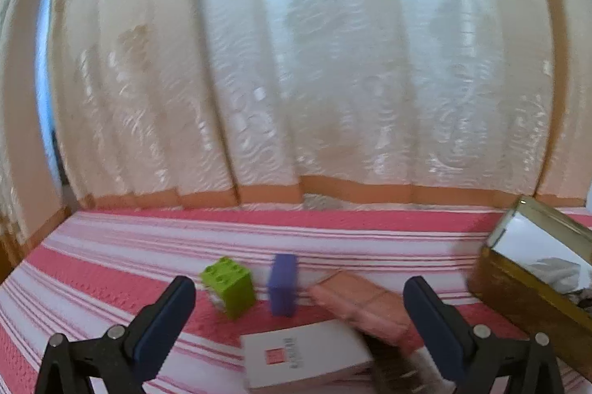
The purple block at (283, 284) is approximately 2.3 cm in width.
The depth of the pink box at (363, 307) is 15.4 cm.
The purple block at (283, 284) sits 17.8 cm from the camera.
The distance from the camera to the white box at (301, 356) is 13.7 cm.
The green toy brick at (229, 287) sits 17.7 cm from the camera.
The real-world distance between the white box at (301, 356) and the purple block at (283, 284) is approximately 5.6 cm.
